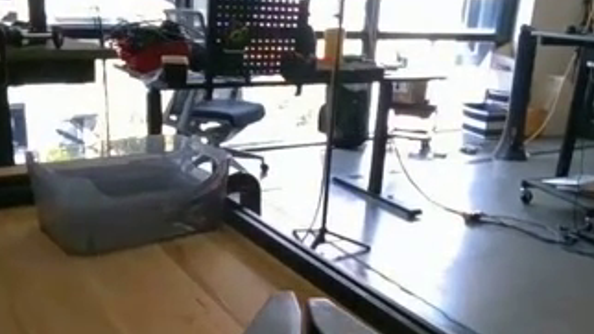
Q1. How far is the surface at (570, 194) away from the surface at (172, 100)?
[A] 2.37m
[B] 1.25m
A1. A

Q2. Say the depth of the surface at (308, 172).
[A] 2.14m
[B] 4.07m
[C] 7.72m
A2. B

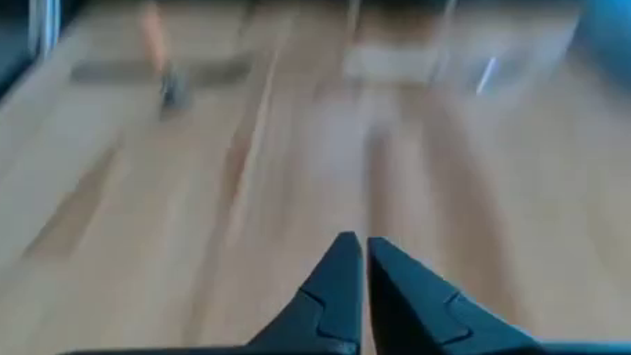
Q3. How far is the surface at (532, 73) away from the surface at (406, 101)?
[A] 0.08m
[B] 0.19m
[C] 0.12m
A3. C

Q4. Say the depth of the surface at (402, 346).
[A] 0.04m
[B] 0.14m
[C] 0.07m
A4. C

